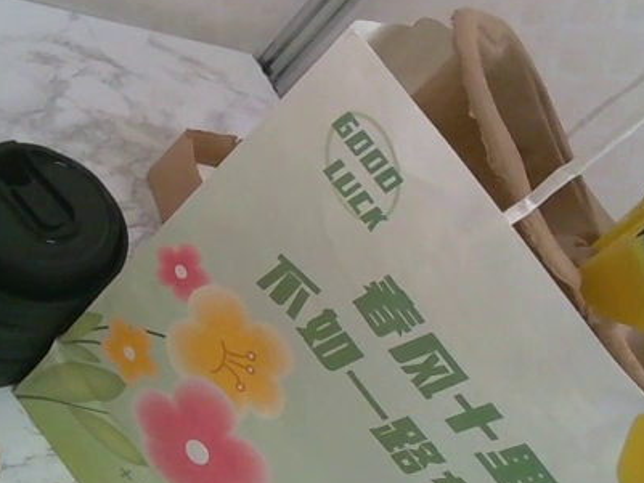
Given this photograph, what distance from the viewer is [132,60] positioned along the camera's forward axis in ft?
1.909

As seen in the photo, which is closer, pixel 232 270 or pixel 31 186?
pixel 232 270

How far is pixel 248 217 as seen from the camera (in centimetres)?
22.0

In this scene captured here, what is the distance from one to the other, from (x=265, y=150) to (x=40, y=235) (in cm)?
12.6

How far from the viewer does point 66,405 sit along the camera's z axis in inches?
12.00

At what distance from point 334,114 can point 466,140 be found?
0.041 meters

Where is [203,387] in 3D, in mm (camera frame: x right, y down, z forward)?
(-49, 60, 256)

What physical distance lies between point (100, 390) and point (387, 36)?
0.204m

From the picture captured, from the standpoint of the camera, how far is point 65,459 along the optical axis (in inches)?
12.59

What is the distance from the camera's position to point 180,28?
2.267 ft

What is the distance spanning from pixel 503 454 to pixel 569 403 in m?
0.030

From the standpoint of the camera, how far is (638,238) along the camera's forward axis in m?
0.189

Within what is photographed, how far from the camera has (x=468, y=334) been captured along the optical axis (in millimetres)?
193

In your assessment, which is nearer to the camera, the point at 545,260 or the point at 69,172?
the point at 545,260

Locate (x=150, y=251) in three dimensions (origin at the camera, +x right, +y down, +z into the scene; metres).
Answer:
(-0.068, 0.004, 0.248)

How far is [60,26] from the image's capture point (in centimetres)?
53.2

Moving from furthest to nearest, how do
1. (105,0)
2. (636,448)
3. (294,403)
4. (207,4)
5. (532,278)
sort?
(207,4)
(105,0)
(294,403)
(532,278)
(636,448)

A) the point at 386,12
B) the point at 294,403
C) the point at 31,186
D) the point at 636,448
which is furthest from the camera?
the point at 386,12

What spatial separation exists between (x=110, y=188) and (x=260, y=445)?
27.9cm

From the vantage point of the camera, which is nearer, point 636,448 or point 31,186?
point 636,448

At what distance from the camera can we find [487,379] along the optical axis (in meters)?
0.194

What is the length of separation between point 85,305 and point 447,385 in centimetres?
17.4

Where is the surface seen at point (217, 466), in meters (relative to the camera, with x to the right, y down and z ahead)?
(-0.045, 0.096, 0.267)
